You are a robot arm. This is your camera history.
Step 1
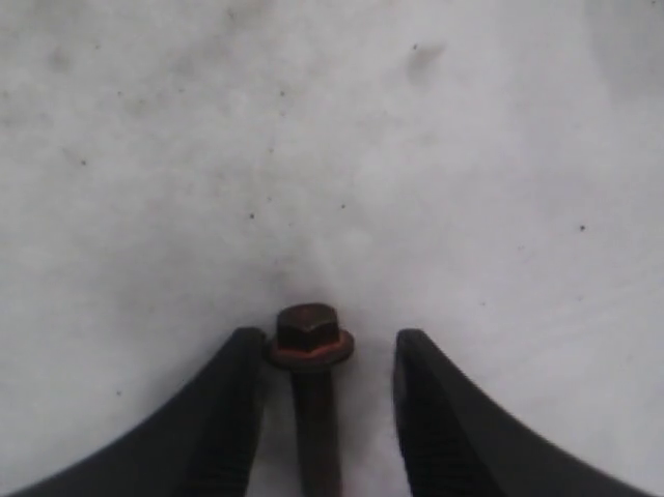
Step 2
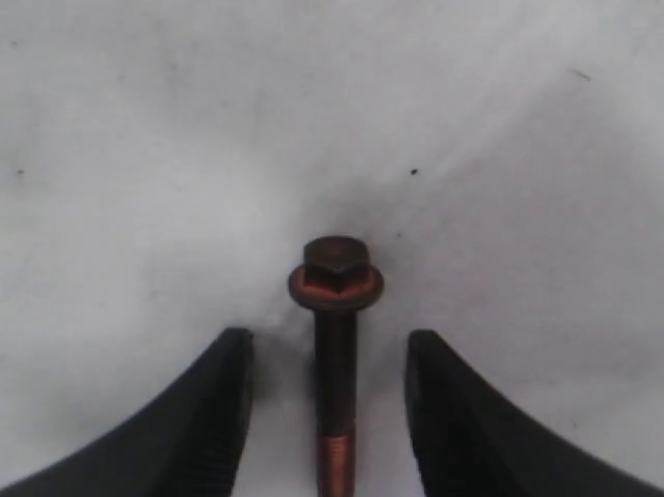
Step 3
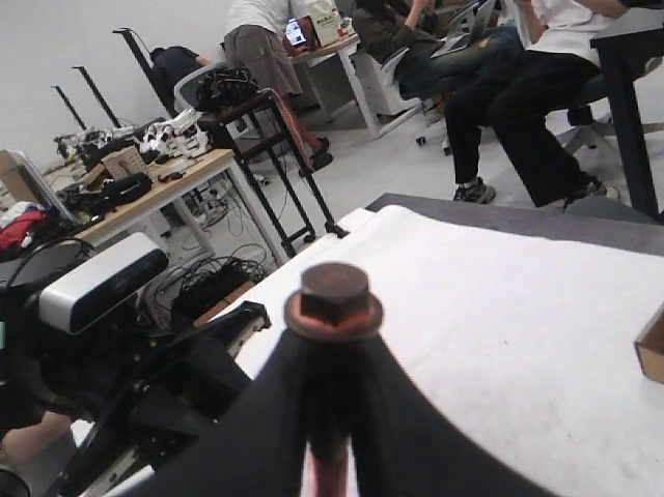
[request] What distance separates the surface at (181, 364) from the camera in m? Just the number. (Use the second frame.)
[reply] 0.122
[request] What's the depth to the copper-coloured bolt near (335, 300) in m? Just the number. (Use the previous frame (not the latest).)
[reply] 0.101
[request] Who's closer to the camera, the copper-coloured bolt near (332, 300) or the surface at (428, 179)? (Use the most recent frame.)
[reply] copper-coloured bolt near (332, 300)
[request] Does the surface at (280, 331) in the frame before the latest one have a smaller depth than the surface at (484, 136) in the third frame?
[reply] yes
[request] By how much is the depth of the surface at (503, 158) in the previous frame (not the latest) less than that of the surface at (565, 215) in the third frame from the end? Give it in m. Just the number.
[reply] 0.022
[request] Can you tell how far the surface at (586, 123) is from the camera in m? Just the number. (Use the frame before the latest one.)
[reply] 0.117
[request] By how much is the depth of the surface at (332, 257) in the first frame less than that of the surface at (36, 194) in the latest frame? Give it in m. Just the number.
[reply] 1.810
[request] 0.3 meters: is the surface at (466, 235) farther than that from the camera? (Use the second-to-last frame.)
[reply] no
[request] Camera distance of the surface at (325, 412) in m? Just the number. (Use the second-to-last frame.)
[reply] 0.119
